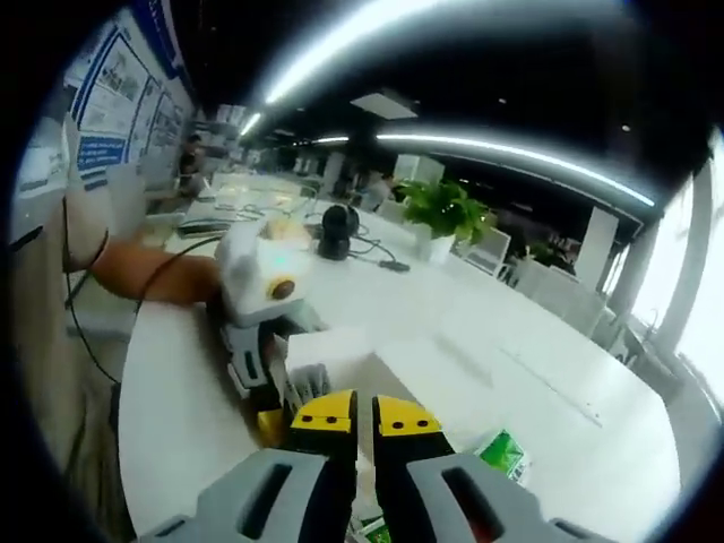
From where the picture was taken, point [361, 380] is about 0.183 m away.
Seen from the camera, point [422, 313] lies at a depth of 0.464 m.
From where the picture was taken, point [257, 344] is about 0.190 m away.
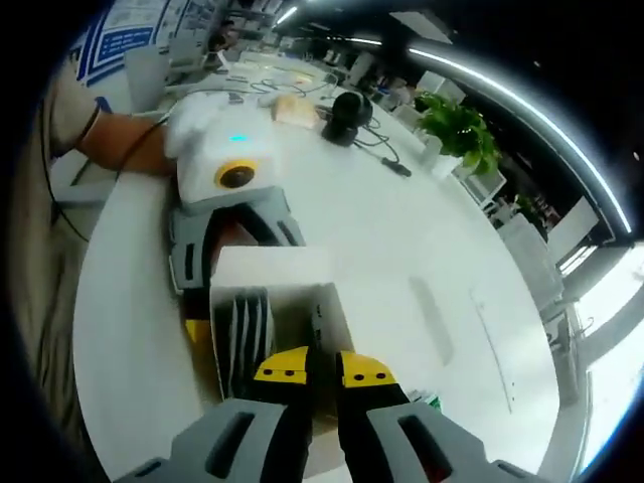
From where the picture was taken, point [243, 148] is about 0.106 m away.
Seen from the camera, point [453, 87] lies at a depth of 3.030 m.
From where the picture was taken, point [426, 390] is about 0.189 m away.
